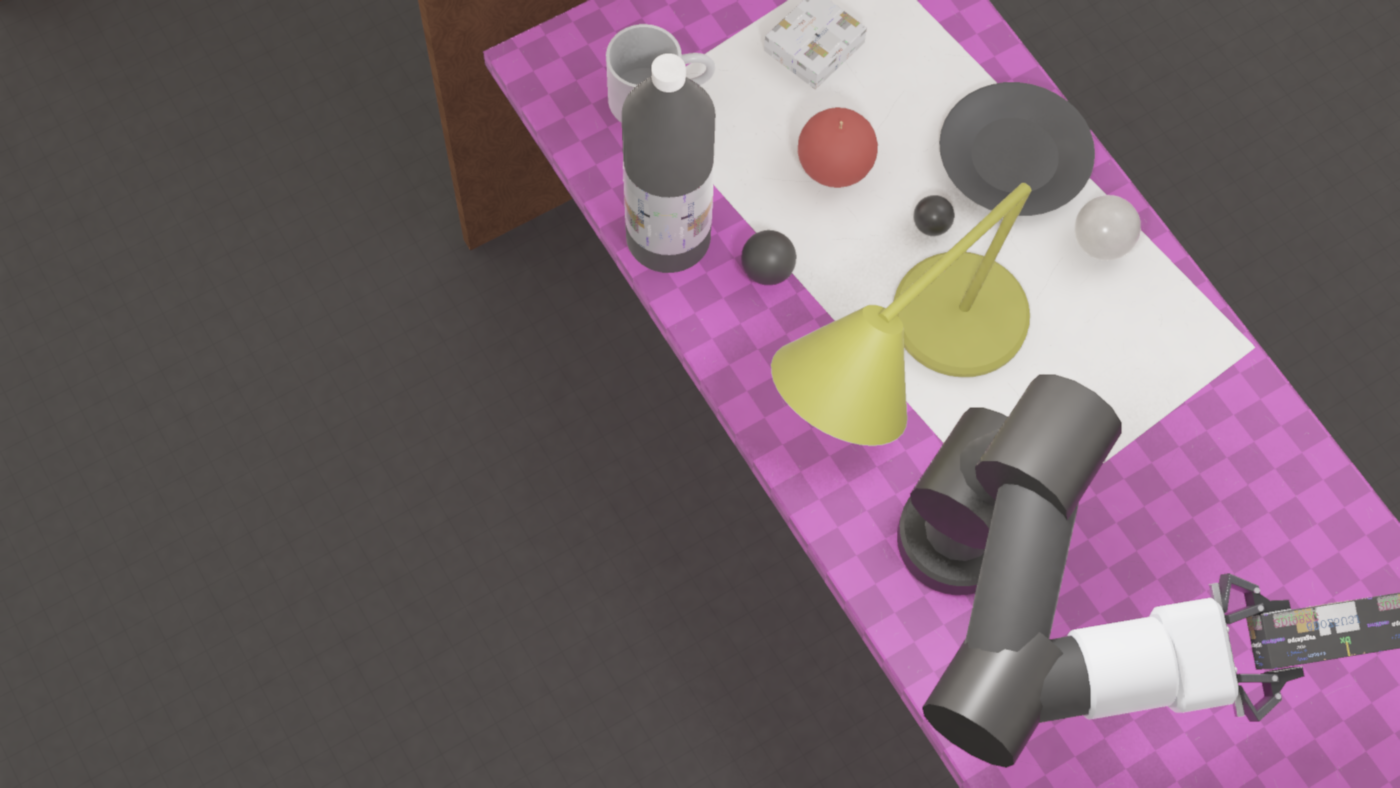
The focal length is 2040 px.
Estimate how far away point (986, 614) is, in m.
1.671
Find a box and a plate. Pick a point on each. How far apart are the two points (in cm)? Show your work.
Box: at (815, 40), depth ≈ 217.5 cm
Plate: at (1017, 146), depth ≈ 215.4 cm
Offset across the image ≈ 24.1 cm
Depth offset = 217.5 - 215.4 = 2.1 cm
Distance = √(offset across the image² + depth offset²) = √(24.1² + 2.1²) = 24.2 cm
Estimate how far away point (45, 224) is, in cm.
285.0
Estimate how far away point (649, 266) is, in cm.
208.8
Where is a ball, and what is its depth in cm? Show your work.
Location: (1107, 227)
Edge pixels: (1084, 251), (1130, 204)
Span in pixels = √((1130 - 1084)² + (251 - 204)²) = 66 px
Physical span ≈ 6.5 cm
Depth = focal length · physical span / span in pixels = 2040 · 6.5 / 66 = 200.9 cm
